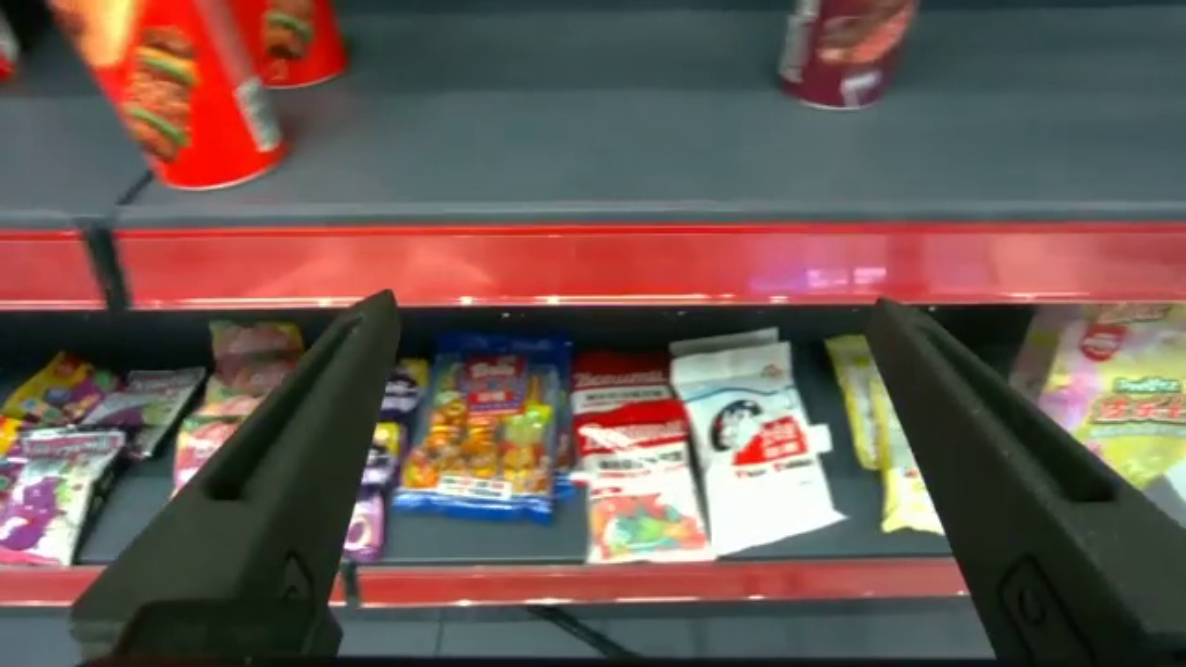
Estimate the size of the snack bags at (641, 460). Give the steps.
True size ≈ 16.2 cm
Edges: (636, 403), (651, 560)
Apparent size = sqrt((651 - 636)^2 + (560 - 403)^2) = 158 px
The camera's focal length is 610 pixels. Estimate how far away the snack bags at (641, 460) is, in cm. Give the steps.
Depth = focal length * true size / apparent size = 610 * 16.2 / 158 = 62.5 cm
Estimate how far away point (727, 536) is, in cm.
60.8
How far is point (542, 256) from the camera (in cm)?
29.5
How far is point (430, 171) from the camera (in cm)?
32.3
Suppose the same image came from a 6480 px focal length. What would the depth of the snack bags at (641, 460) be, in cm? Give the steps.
Depth = focal length * true size / apparent size = 6480 * 16.2 / 158 = 664.4 cm
